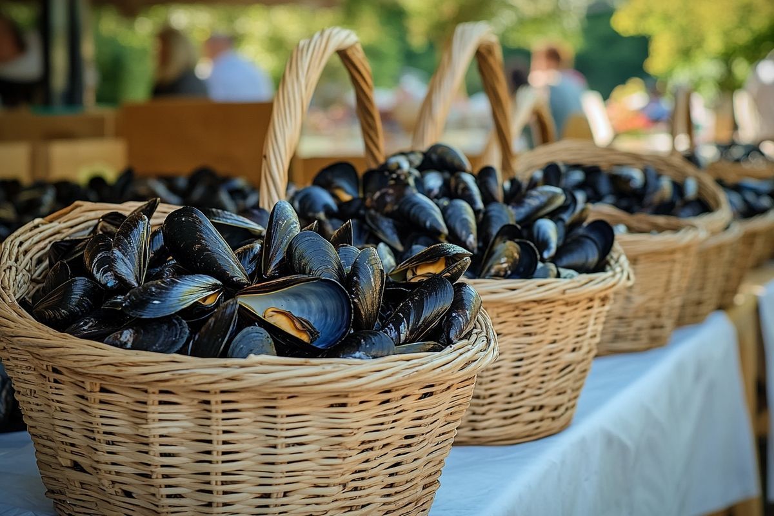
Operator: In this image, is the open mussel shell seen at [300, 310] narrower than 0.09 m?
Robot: yes
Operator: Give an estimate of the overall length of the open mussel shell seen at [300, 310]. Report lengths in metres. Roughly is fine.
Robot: roughly 0.08 m
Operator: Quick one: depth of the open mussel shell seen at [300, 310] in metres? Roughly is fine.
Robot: roughly 0.87 m
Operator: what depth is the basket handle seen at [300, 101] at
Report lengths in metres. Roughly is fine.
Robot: roughly 1.17 m
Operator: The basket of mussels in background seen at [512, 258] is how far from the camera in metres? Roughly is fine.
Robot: roughly 1.12 m
